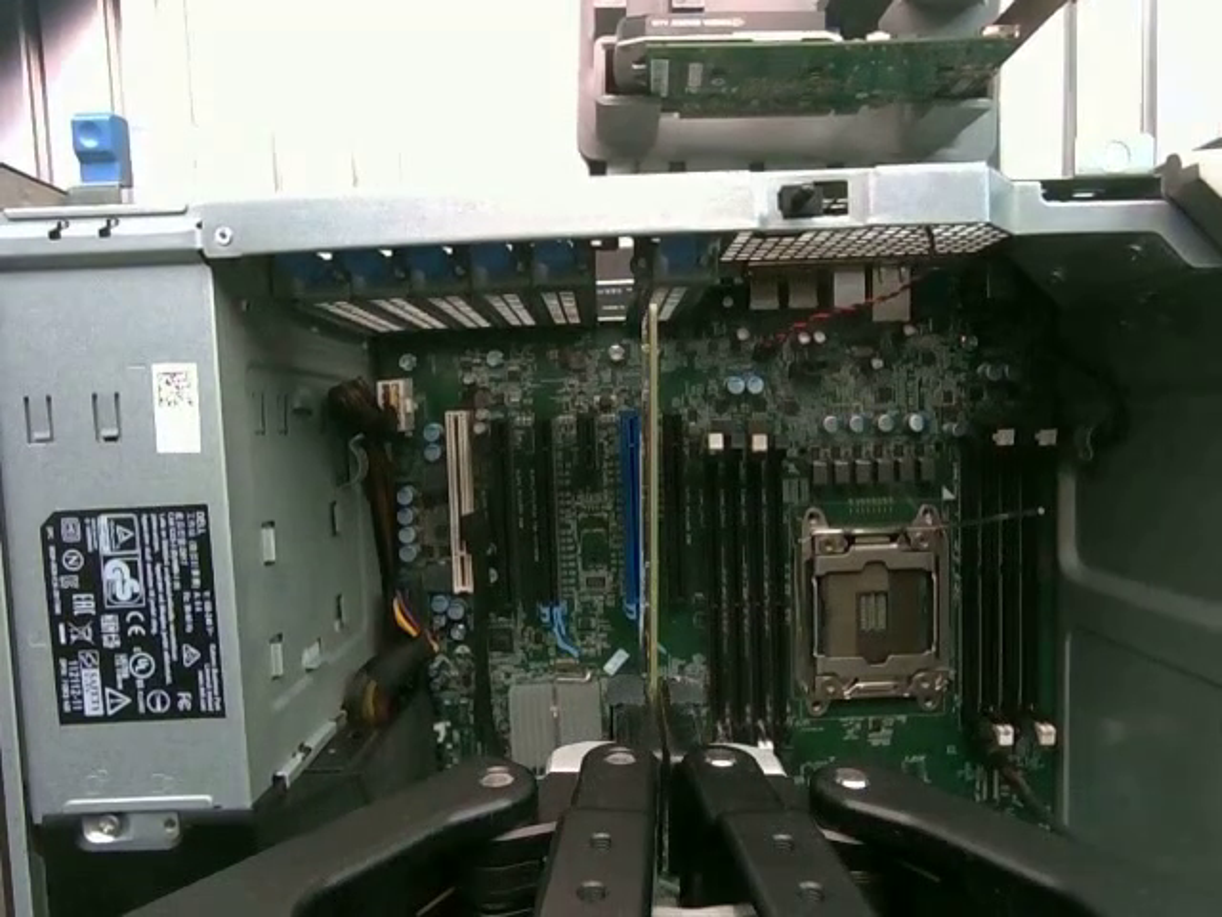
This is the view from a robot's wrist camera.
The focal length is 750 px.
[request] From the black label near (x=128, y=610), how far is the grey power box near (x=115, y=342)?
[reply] 7.9 cm.
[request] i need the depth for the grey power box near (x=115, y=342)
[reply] 21.7 cm.
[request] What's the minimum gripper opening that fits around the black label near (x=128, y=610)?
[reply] 4.9 cm.
